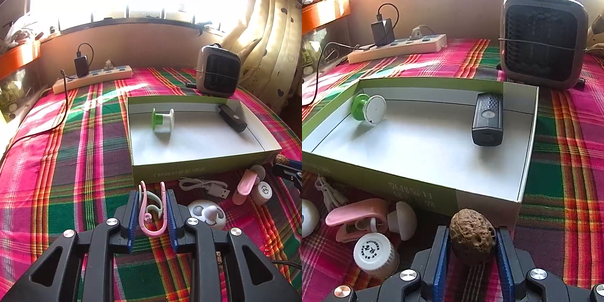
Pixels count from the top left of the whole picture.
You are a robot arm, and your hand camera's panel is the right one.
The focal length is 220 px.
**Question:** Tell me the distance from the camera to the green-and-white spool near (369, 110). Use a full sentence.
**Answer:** The depth of the green-and-white spool near (369, 110) is 0.219 metres.

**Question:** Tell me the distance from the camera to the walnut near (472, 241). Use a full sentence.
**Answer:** The depth of the walnut near (472, 241) is 0.104 metres.

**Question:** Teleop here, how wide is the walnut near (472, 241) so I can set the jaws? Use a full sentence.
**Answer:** For the walnut near (472, 241), the width is 0.022 metres.

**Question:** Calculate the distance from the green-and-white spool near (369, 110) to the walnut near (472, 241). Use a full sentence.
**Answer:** From the green-and-white spool near (369, 110) to the walnut near (472, 241) it is 0.193 metres.

